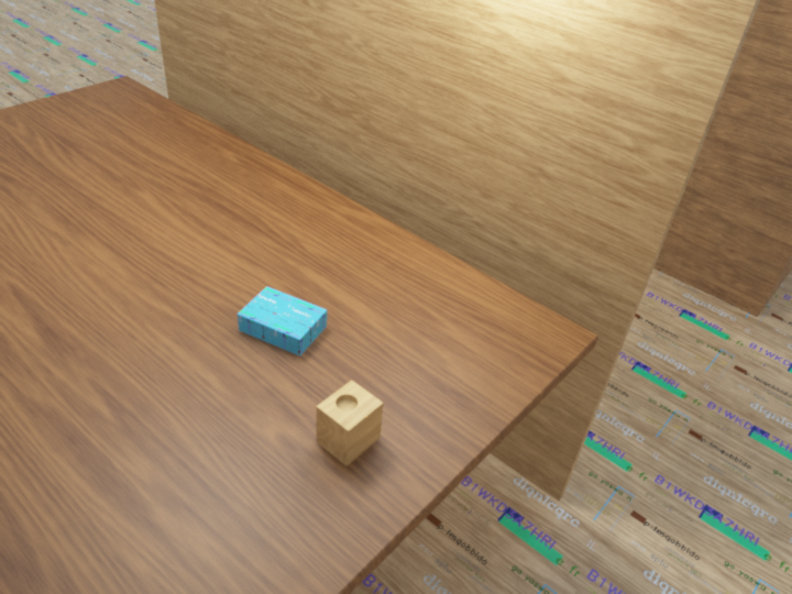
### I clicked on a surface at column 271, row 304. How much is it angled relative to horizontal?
0°

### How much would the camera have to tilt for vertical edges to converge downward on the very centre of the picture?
51°

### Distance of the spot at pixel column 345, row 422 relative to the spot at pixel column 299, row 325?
25.0 centimetres

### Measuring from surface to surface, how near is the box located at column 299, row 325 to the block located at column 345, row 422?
14.7 centimetres

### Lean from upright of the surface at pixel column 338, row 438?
0°

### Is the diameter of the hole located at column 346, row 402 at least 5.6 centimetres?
no

